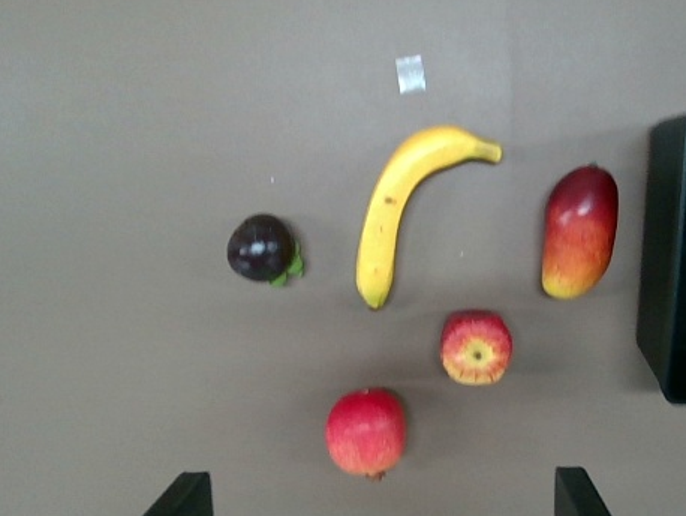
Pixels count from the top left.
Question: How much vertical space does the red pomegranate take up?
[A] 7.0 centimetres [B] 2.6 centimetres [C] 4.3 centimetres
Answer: A

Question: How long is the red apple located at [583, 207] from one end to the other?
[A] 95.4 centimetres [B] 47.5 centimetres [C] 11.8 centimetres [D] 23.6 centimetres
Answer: C

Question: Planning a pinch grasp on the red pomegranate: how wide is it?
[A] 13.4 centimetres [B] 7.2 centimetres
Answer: B

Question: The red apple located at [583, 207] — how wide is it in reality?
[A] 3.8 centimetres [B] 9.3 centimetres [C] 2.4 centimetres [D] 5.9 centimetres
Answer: D

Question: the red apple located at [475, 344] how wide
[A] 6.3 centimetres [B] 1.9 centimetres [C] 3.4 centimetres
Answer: A

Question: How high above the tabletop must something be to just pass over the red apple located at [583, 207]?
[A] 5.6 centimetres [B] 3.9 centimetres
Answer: A

